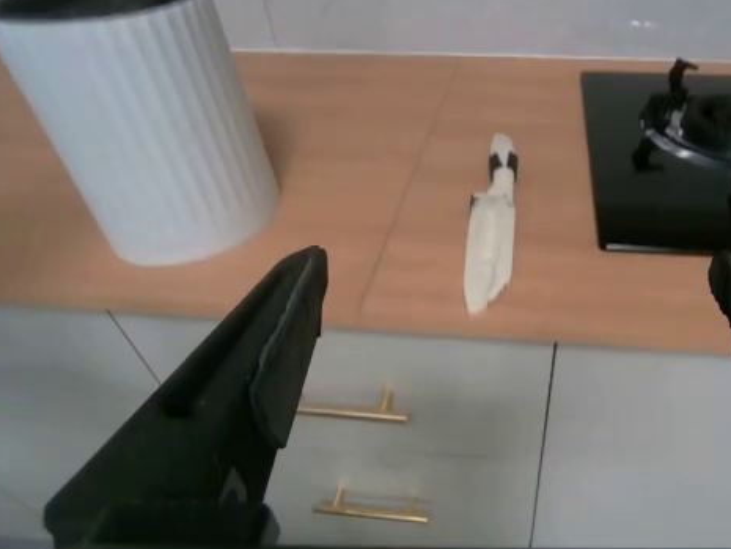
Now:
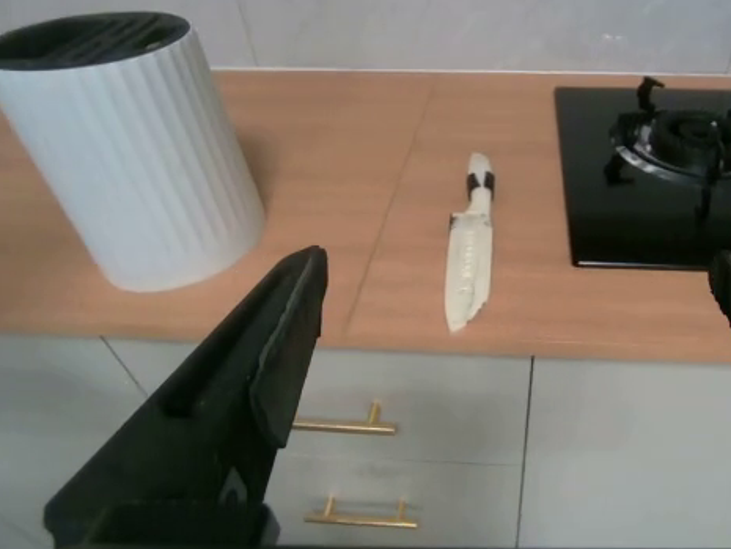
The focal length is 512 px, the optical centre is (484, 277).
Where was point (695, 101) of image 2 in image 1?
[729, 87]
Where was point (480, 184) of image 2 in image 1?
[502, 165]
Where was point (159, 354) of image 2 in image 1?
[167, 332]
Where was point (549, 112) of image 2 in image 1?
[575, 95]
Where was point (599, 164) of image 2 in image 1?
[627, 149]
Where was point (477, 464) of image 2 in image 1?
[491, 458]
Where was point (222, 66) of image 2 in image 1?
[242, 48]
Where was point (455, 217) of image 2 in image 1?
[476, 198]
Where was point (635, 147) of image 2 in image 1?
[666, 131]
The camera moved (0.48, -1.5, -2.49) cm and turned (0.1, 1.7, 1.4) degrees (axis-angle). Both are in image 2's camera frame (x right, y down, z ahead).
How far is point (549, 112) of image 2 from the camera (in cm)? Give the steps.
Match in image 1: (575, 95)
Lens distortion: small
Corrected for the turn = (575, 95) rotated by (-0.1, -1.7, -1.4) degrees = (555, 95)
Disparity in y = 95 - 112 = -17 px
Pixels from centre = 95 - 277 = -182 px
Depth = (focal length · move down - pixels from centre · move ahead) / disparity = (512 · (-1.5) - (-182) · (-2.49)) / (-17) = (-768 - 453.18) / (-17) = -1221.18 / (-17) = 71.8 cm
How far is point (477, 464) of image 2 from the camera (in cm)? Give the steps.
Match in image 1: (491, 458)
Lens distortion: small
Corrected for the turn = (491, 458) rotated by (-0.1, -1.7, -1.4) degrees = (480, 459)
Disparity in y = 459 - 464 = -5 px, too small to triangulate
Estimated depth ≈ 58.1 cm
